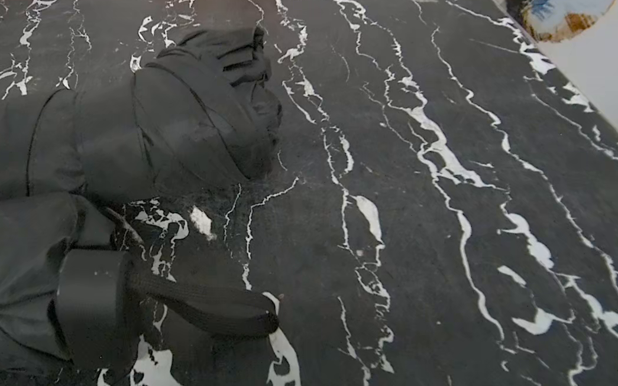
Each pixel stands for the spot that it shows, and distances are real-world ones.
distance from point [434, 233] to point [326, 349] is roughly 3.1 inches
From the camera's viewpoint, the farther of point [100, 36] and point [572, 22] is point [572, 22].
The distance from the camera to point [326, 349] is 6.9 inches.
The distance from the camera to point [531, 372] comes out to 7.2 inches.
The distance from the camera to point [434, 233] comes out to 8.5 inches.
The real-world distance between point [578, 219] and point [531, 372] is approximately 3.3 inches.
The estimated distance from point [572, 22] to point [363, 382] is 12.8 inches.
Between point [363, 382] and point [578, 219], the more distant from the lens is point [578, 219].
